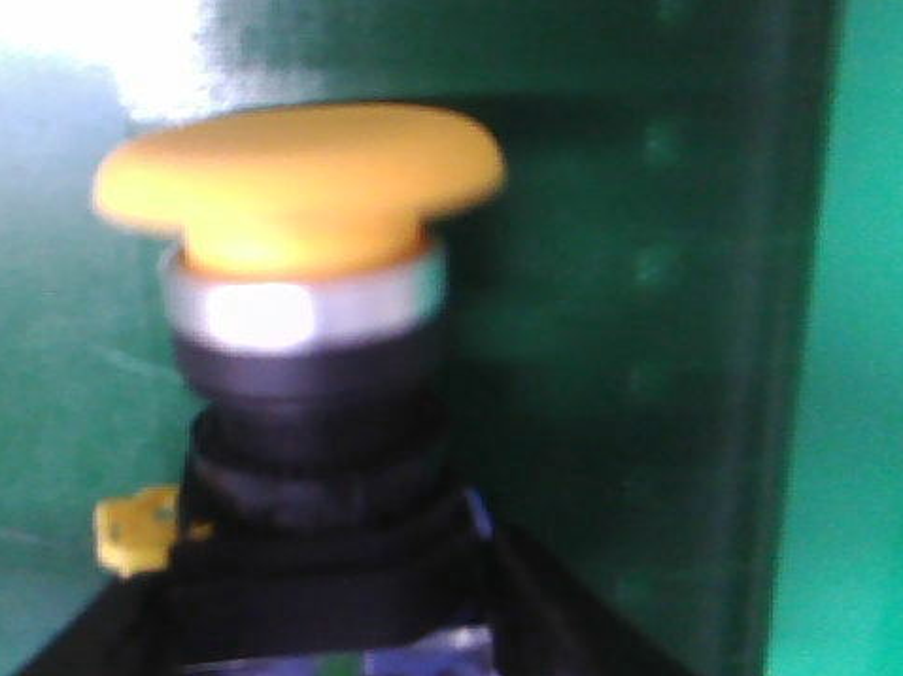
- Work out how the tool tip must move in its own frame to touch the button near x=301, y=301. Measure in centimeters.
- left by 0.4 centimeters, up by 4.7 centimeters, back by 2.1 centimeters
